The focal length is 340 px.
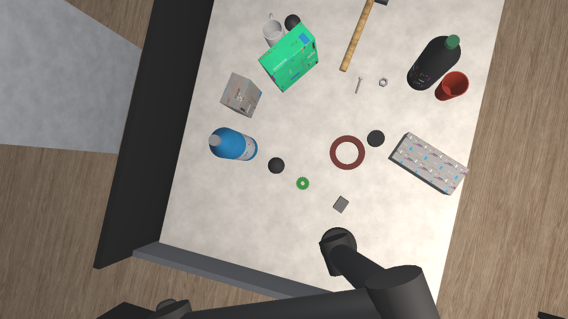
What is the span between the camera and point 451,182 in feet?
3.292

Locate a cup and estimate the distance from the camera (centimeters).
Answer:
(452, 86), 106.4 centimeters

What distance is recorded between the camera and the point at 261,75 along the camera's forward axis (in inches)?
46.75

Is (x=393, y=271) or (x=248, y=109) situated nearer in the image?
(x=393, y=271)

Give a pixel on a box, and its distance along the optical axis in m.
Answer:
(241,95), 1.022 m

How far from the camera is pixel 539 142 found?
1788 mm

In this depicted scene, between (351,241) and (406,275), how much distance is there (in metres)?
0.582

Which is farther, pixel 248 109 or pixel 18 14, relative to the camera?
pixel 18 14

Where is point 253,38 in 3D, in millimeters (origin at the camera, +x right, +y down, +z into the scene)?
(-109, -429, 1197)

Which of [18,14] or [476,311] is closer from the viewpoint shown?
[18,14]

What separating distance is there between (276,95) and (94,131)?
128.1 cm

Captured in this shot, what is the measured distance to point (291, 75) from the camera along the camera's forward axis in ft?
3.560

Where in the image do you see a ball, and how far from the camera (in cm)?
(291,21), 112.1 cm

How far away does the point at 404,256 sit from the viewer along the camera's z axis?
1091 mm

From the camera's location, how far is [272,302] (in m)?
0.615

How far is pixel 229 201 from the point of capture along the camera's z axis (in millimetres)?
1188

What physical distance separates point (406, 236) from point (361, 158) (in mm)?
291

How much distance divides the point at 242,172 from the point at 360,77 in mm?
515

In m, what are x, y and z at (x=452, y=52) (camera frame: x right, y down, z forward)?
(0.415, -0.262, 0.829)

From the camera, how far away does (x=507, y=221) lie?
5.899ft
